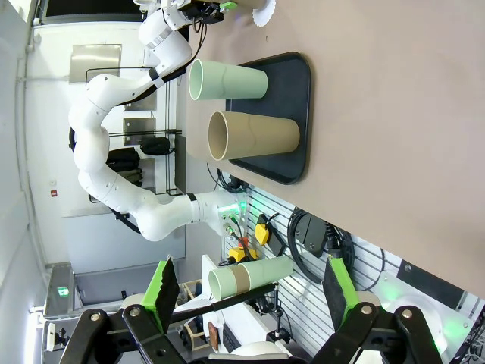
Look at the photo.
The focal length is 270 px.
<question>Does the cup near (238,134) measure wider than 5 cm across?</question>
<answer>Yes</answer>
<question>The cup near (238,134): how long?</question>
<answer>Probably 17.2 cm.</answer>
